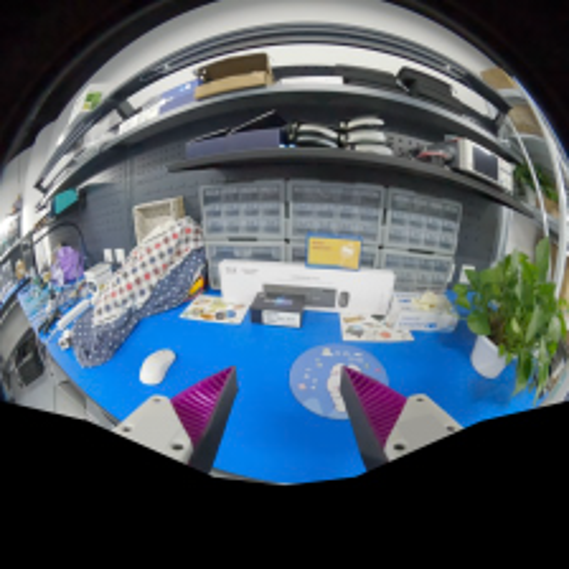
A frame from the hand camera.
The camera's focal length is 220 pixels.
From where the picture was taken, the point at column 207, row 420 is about 8.7 centimetres away.
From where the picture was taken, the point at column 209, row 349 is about 51.7 centimetres away.
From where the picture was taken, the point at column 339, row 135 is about 49.2 centimetres away.
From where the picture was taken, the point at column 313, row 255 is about 60.2 centimetres away.
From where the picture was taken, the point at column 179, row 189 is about 81.6 centimetres away.
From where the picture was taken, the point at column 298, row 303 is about 62.1 centimetres away.
